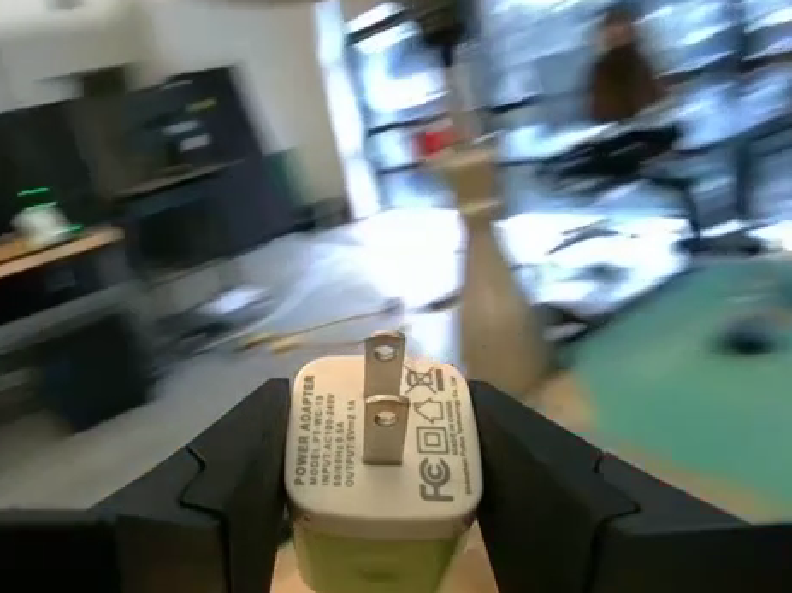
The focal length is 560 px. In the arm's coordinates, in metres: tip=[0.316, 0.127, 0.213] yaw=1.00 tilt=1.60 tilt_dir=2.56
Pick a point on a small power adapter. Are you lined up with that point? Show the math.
Small power adapter: pixel (382, 472)
Spot straight below the gripper: below the picture
Error right in the picture ≈ 0.000 m
Error up in the picture ≈ -0.025 m (as if seen from straight overhead; perspective puts the point's pixel above the landing spot)
Picture right, in the arm's axes = (cos(yaw), sin(yaw)) = (cos(1.00), sin(1.00)) = (0.540, 0.841)
Picture up, in the arm's axes = (-sin(yaw), cos(yaw)) = (-0.841, 0.540)
Move = error right * picture right + error up * picture up = 0.000 * (0.540, 0.841) + (-0.025) * (-0.841, 0.540) = (0.021, -0.014) m
Goal = tip + move = (0.316, 0.127) + (0.021, -0.014) = (0.337, 0.113) m
Length of the move = sqrt(0.021^2 + (-0.014)^2) = 0.025 m
Lined up (within 0.02 m)? 0.025 >= 0.02, so no
